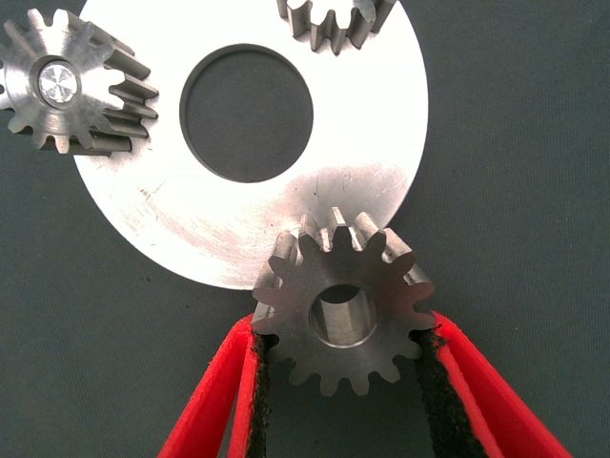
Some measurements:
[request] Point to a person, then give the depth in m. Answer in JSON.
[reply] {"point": null, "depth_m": null}
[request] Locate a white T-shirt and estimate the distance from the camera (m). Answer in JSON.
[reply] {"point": null, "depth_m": null}
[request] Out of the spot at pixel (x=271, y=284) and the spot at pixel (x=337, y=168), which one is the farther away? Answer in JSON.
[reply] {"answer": "spot at pixel (x=337, y=168)"}
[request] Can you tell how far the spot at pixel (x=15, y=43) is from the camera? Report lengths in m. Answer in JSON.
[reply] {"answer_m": 0.106}
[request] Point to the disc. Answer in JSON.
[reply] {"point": [258, 204]}
